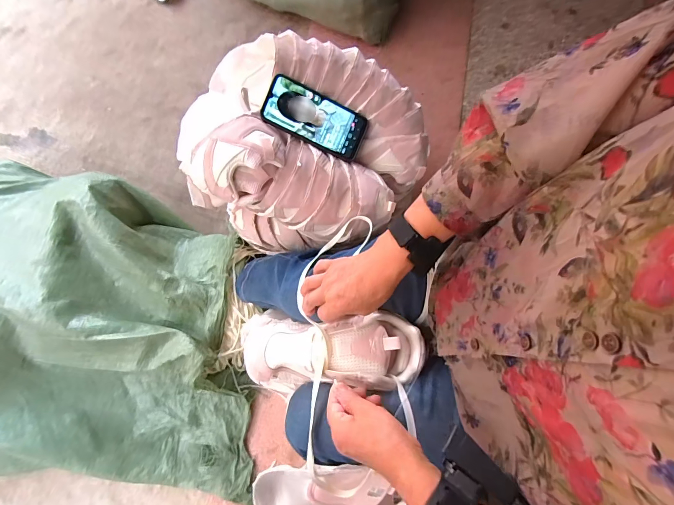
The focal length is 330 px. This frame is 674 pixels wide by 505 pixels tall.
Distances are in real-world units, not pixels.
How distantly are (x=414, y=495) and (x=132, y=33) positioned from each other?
153.2 cm

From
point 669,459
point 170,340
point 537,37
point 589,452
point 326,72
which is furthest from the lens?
point 537,37

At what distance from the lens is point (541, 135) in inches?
10.09

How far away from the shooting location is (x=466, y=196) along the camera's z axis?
12.09 inches

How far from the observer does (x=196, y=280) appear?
0.78 meters

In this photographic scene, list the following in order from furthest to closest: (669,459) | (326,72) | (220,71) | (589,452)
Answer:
(220,71) > (326,72) > (589,452) > (669,459)

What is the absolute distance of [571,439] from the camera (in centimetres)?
21.9

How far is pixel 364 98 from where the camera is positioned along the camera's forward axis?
546mm

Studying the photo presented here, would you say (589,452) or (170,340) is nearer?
(589,452)

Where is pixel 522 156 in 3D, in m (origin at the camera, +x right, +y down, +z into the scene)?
(0.149, -0.077, 0.264)

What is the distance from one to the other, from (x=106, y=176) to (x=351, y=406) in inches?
29.64

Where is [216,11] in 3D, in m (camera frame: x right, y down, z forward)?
(-0.420, -0.836, 1.140)

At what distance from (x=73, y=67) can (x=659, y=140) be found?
162.8cm

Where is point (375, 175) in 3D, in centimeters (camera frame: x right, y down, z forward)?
(6.6, -13.3, 56.4)

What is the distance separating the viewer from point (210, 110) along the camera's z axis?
616mm

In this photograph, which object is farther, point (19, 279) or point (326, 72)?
point (19, 279)

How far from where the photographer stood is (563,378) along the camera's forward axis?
0.744 feet

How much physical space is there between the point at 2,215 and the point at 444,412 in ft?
3.06

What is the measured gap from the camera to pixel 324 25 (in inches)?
40.12

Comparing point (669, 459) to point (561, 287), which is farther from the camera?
point (561, 287)

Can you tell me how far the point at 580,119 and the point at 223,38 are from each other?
1.23 metres

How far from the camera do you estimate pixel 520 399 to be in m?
0.28

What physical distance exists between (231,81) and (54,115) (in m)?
0.88
